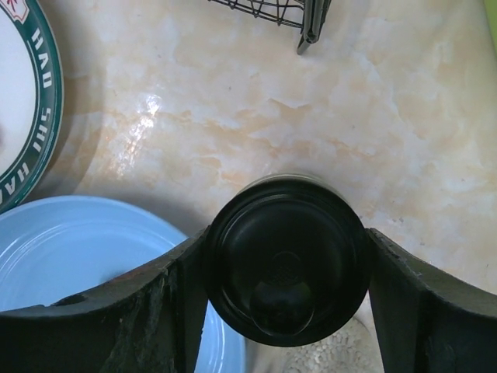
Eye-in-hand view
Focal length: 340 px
Suppose someone pokes the blue plate at (64, 242) so it slides right in the picture; does it go away from the centre or toward the centre of the frame?
(1) away from the centre
(2) toward the centre
Answer: (2)
Would the test x < width / 2 evaluate to true for the green-rimmed plate at (15, 75)?
(1) no
(2) yes
Answer: (2)
